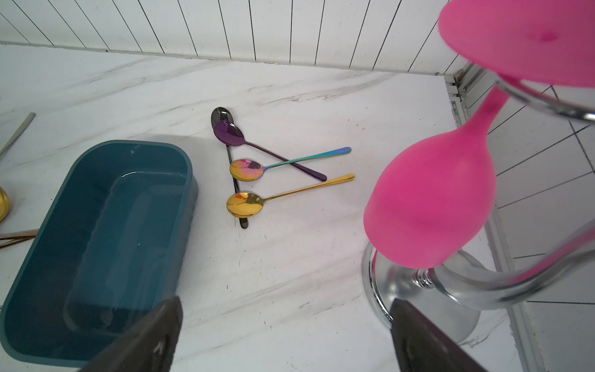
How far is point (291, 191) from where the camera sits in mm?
355

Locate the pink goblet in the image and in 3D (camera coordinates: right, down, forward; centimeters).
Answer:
(428, 194), at (8.7, 0.5, 15.1)

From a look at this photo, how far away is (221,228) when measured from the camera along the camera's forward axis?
1.066ft

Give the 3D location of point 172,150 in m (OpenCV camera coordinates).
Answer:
(-0.180, -0.047, 0.305)

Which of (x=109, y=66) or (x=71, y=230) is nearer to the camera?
(x=71, y=230)

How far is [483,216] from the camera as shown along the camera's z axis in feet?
0.506

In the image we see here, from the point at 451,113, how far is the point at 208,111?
0.468 m

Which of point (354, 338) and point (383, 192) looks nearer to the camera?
point (383, 192)

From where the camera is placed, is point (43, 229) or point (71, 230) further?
point (71, 230)

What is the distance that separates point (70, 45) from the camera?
472mm

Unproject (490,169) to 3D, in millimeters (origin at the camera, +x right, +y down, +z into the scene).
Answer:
(119, -9, 143)

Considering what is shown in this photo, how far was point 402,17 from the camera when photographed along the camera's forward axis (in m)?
0.405

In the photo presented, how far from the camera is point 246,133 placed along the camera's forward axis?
396 mm

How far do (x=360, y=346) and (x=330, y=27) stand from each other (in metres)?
0.494

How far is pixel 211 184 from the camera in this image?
0.352 m

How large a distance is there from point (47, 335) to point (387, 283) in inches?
16.25

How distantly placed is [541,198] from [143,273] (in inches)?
23.49

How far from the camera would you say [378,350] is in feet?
0.919
